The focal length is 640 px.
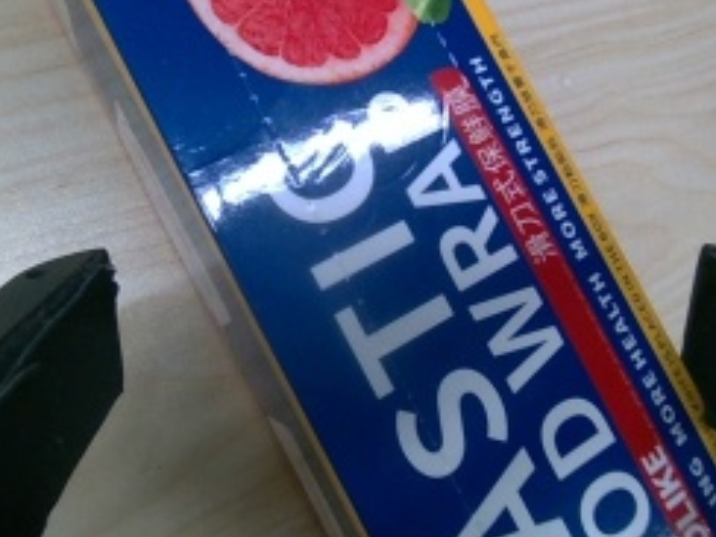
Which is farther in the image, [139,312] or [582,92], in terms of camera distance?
[582,92]

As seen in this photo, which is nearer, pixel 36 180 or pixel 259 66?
pixel 259 66

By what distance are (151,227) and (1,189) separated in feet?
0.092

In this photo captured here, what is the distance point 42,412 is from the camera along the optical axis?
0.233ft

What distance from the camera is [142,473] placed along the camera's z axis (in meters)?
0.117

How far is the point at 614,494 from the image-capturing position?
83 mm

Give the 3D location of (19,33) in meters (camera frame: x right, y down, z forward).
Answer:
(-0.066, -0.046, 0.120)

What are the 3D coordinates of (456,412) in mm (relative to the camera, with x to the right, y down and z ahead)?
(12, 17, 79)

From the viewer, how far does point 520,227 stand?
0.278 ft

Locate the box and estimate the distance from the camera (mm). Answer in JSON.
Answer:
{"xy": [406, 247], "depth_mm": 80}

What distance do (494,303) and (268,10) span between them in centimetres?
4.7

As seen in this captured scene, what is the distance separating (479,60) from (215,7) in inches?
1.42

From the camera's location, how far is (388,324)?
78 millimetres

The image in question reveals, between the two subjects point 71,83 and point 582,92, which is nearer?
point 71,83

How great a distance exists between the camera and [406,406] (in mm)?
77

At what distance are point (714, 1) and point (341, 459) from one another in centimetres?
17.7

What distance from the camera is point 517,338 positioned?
8.2 cm

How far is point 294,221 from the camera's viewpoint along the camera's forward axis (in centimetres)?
7.6
